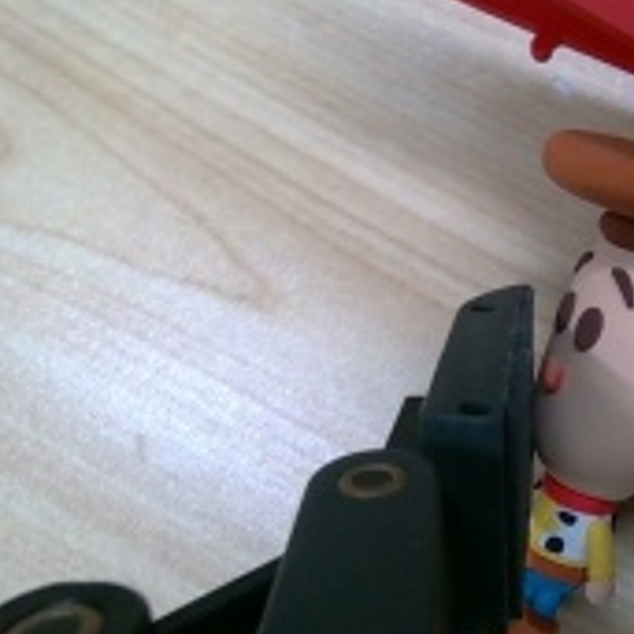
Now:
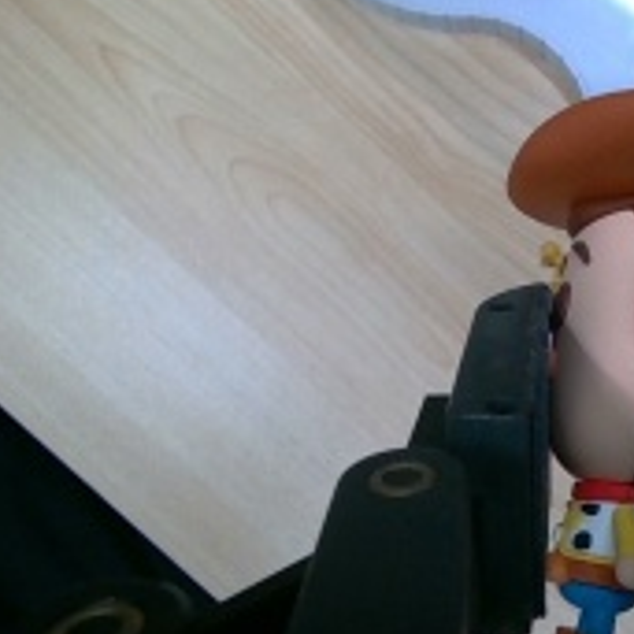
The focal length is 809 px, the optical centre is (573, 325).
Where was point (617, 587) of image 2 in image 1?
on the gripper
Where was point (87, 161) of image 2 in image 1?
out of view
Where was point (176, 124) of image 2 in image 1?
out of view
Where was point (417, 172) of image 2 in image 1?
out of view
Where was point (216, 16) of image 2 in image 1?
out of view
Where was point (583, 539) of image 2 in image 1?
on the gripper
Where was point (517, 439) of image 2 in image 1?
on the gripper
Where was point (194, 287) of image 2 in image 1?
out of view
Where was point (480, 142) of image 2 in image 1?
out of view
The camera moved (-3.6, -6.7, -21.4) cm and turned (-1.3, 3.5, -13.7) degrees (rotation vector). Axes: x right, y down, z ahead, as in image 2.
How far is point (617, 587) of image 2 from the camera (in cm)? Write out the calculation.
Match in image 1: it moves with the camera, so can't triangulate
Estimated depth: about 9.0 cm
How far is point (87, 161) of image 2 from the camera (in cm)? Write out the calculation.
Match in image 1: out of view, so can't triangulate
Estimated depth: about 33.9 cm
